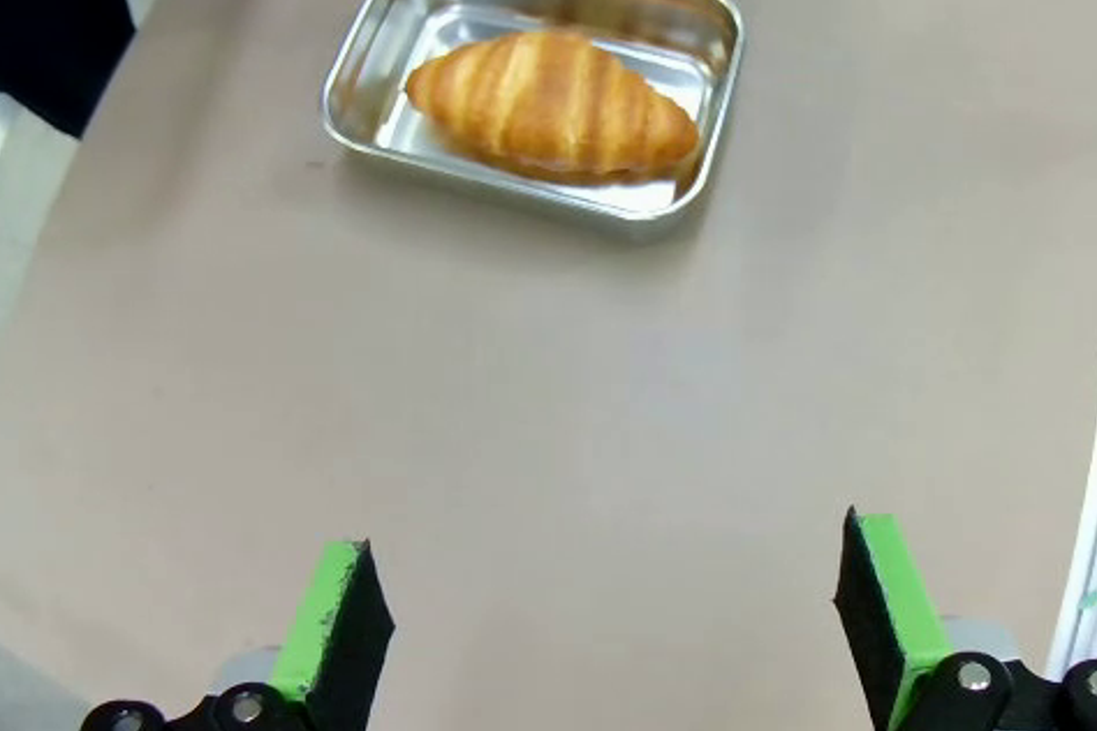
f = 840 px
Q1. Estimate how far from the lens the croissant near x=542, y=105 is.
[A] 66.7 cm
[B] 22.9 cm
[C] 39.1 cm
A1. C

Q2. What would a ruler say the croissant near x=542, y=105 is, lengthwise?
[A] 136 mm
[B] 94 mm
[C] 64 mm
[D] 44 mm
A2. A

